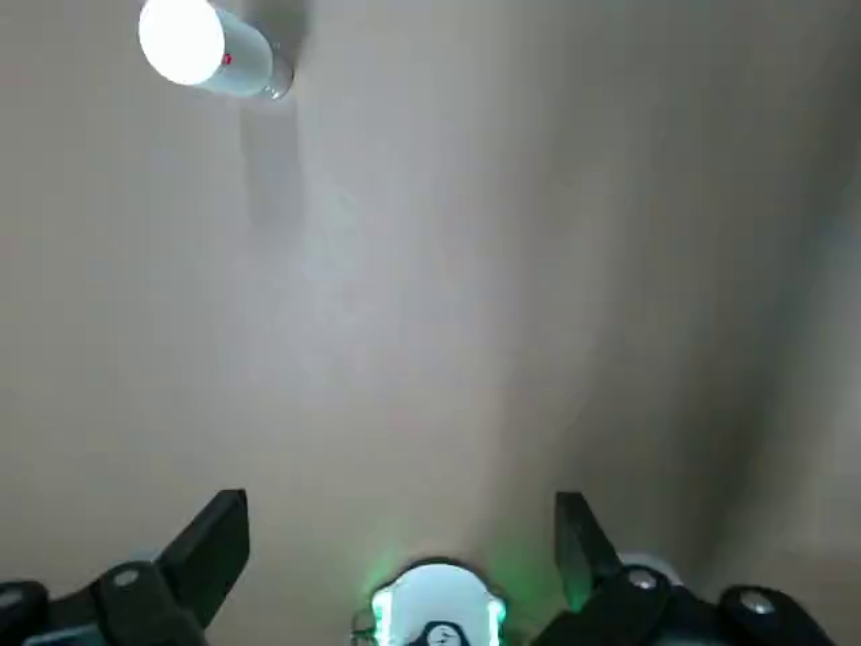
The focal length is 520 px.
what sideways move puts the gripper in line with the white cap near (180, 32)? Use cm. left 17.0 centimeters
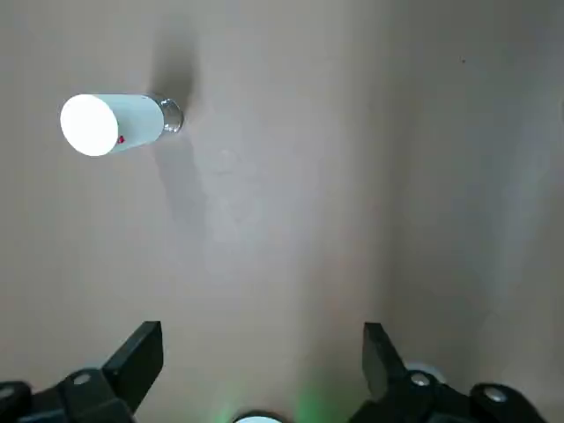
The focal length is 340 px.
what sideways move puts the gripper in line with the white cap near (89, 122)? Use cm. left 18.5 centimeters
